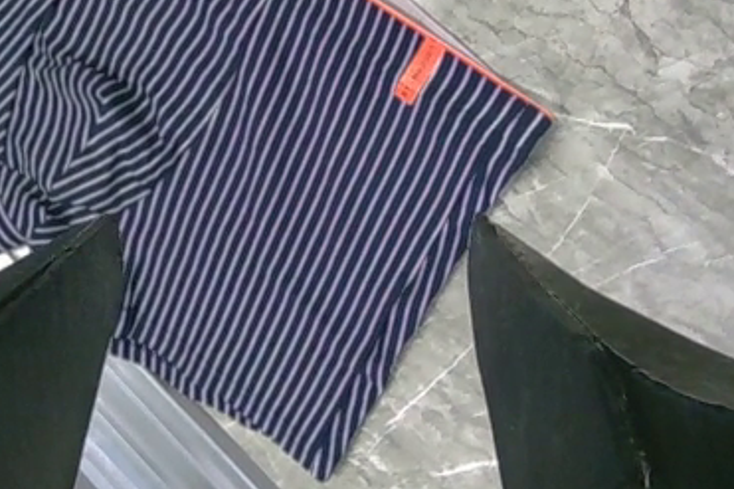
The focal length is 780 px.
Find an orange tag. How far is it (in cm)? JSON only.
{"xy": [414, 76], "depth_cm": 34.1}
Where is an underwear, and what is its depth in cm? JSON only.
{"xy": [101, 34], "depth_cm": 39.2}
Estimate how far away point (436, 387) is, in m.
0.38
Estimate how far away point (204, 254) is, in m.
0.40
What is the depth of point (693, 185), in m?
0.32
